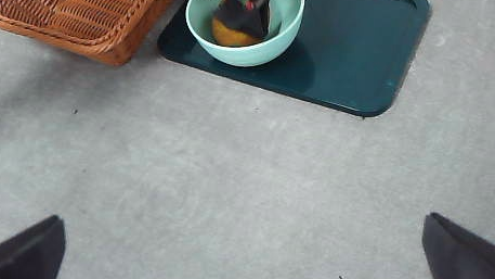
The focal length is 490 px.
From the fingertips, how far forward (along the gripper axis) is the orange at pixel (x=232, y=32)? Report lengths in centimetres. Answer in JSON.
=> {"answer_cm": 38.0}
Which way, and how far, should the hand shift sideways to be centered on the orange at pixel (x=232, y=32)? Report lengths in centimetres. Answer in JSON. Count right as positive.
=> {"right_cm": -1.1}
